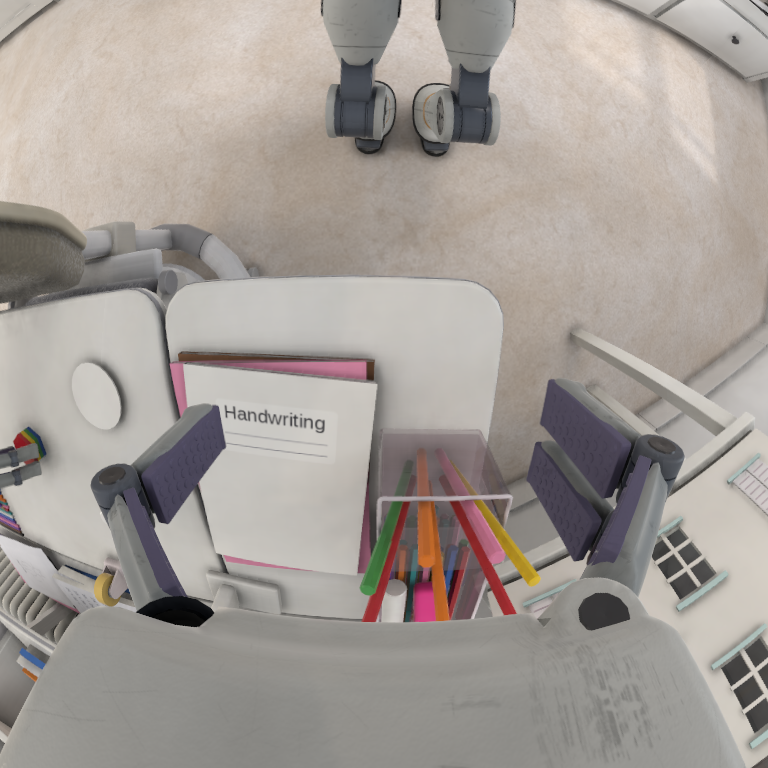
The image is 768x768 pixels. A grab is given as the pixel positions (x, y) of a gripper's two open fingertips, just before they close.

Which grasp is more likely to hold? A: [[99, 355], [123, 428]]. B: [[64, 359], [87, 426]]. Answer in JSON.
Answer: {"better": "A", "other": "slips"}

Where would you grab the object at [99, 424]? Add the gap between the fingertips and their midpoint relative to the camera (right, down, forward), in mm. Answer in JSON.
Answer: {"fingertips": [[98, 357], [117, 429]], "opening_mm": 90, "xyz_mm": [-317, 13, 330]}

